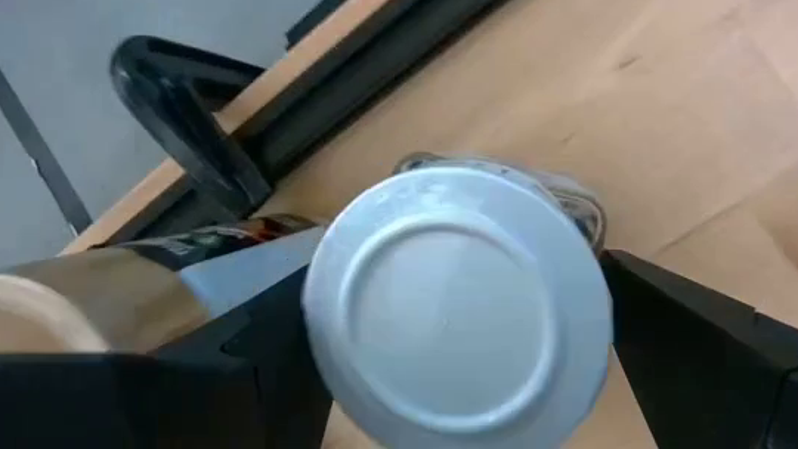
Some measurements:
With fake shallow focus locked on the nearest part of the scene, which of the corner bracket at <188, 124> or the tan-topped jar at <27, 315> would look softer?
The corner bracket
Would a line sliding down from the top of the photo reach the corner bracket at <188, 124> before the tan-topped jar at <27, 315>?
Yes
If a tool sweeps the round white-topped spice jar at <454, 309> leftward in the camera image, does the round white-topped spice jar at <454, 309> get closer to the corner bracket at <188, 124>?
Yes
If you cropped rows off the top of the photo one at a time, which of the round white-topped spice jar at <454, 309> or the corner bracket at <188, 124> would disappear first?
The corner bracket
For the corner bracket at <188, 124> to have a larger x coordinate than the round white-topped spice jar at <454, 309>, which way must the x-axis increase across the image: right or left?
Left
Which way should I slide the crop box to centre the tan-topped jar at <27, 315>, left or right?
Left
